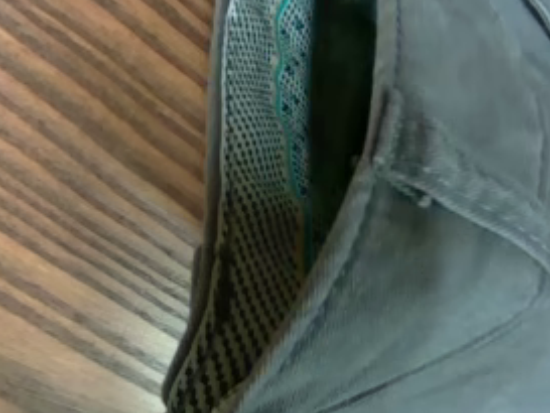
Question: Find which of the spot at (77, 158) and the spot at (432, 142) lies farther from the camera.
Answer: The spot at (432, 142).

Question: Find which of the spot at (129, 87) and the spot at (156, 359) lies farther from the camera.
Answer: The spot at (156, 359).

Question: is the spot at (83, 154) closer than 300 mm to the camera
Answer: Yes.

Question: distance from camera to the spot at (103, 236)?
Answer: 191 mm.

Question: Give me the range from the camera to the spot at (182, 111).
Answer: 184 mm.

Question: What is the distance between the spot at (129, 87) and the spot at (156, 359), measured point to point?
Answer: 96 mm.

